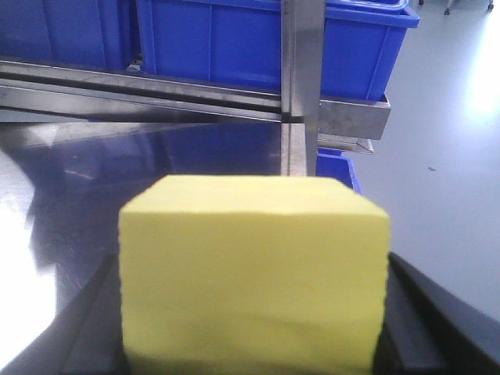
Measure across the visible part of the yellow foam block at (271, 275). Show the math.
True span ~ 5.3 cm
Edges: (120, 275), (385, 275)
Span in the image = 385 - 120 = 265 px
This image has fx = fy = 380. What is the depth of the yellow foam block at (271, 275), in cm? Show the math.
Depth = focal length * true span / span in the image = 380 * 5.3 / 265 = 7.6 cm
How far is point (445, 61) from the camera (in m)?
2.782
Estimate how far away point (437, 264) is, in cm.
128.9
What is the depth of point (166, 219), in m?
0.073
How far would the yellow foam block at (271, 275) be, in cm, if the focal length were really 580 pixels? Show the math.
Depth = focal length * true span / span in the image = 580 * 5.3 / 265 = 11.6 cm
